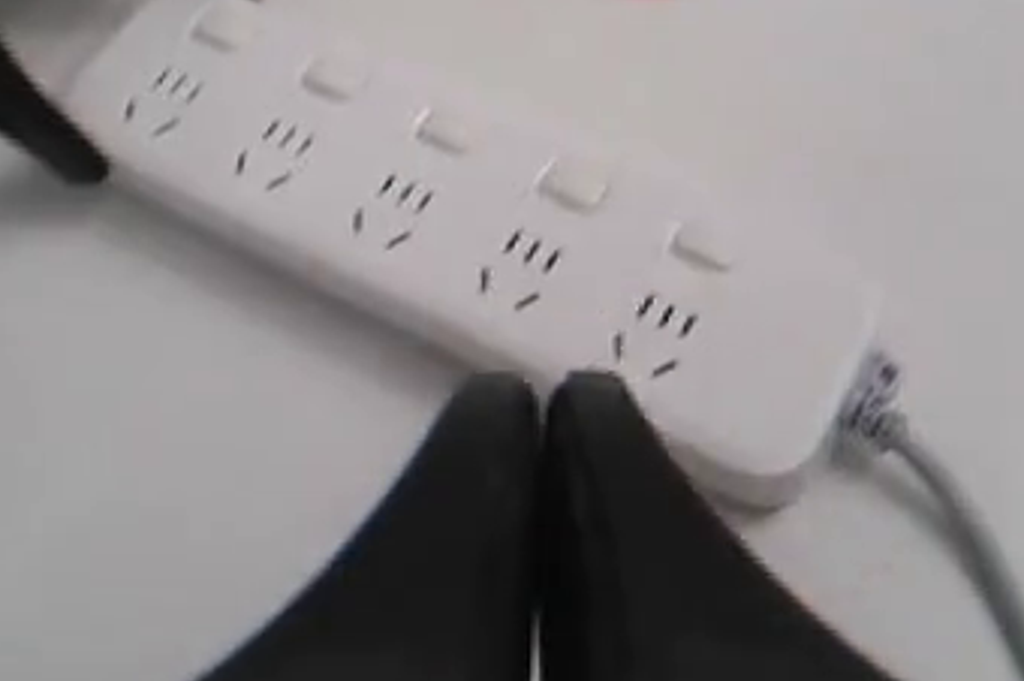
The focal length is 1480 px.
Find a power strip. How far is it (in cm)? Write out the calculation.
Pixel: (546, 260)
Edge pixels: (118, 32), (845, 409)
Span in pixels = √((845 - 118)² + (409 - 32)²) = 819 px
Real span ≈ 24.1 cm
Depth = focal length · real span / span in pixels = 1480 · 24.1 / 819 = 43.6 cm
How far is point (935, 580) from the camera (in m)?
0.38
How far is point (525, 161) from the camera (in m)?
0.42
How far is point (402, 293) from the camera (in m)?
0.40
